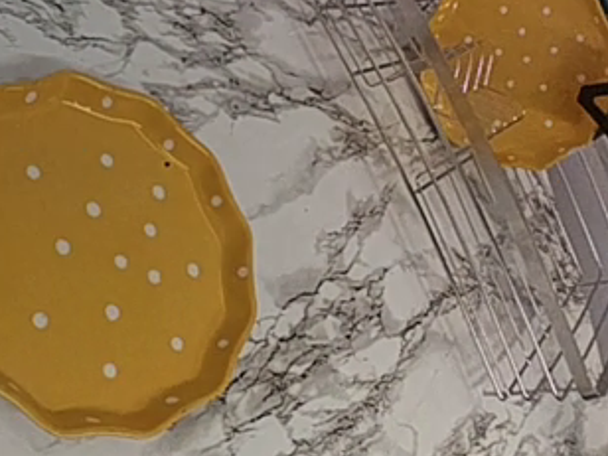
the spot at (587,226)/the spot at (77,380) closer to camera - The spot at (77,380).
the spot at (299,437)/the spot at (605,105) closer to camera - The spot at (299,437).
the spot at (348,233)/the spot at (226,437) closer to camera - The spot at (226,437).
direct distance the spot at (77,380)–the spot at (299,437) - 16 cm.
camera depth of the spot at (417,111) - 64 cm.
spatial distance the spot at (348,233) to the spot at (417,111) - 20 cm.
